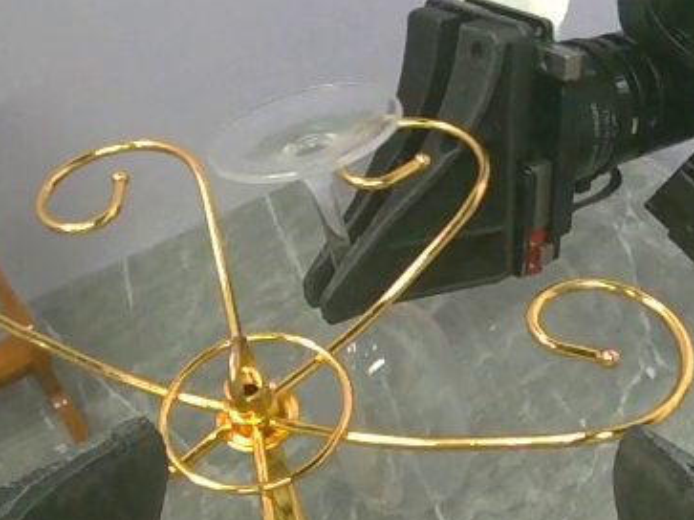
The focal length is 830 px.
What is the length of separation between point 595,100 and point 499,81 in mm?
44

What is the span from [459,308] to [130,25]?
0.345 meters

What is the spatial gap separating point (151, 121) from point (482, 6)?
1.499 ft

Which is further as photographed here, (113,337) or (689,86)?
(113,337)

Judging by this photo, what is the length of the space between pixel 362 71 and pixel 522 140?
1.751 feet

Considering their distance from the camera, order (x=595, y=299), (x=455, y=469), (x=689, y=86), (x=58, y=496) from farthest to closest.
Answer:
(x=595, y=299) → (x=455, y=469) → (x=689, y=86) → (x=58, y=496)

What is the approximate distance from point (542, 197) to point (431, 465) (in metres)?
0.324

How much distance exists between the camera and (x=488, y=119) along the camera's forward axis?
303 mm

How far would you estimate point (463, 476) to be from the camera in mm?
582

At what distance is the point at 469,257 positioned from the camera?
1.076 feet

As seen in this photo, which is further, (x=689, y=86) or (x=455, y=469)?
(x=455, y=469)

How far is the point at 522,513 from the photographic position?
0.557 m

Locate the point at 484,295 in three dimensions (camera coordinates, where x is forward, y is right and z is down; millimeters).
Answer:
(714, 122, 32)

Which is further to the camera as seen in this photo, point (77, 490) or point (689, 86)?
point (689, 86)

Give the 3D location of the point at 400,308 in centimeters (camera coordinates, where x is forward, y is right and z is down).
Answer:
(70.8, 4.8, 4.3)

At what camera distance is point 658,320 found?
678 millimetres

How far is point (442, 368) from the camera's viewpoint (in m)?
0.657

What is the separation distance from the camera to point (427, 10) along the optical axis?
32.3 centimetres

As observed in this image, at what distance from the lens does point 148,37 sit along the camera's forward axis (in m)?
0.686

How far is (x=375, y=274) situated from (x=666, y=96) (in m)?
0.144

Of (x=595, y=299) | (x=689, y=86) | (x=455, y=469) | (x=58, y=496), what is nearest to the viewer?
(x=58, y=496)

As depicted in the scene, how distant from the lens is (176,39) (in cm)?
69.7

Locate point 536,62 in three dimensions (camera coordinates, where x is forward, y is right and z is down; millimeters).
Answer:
(299, 69, -71)
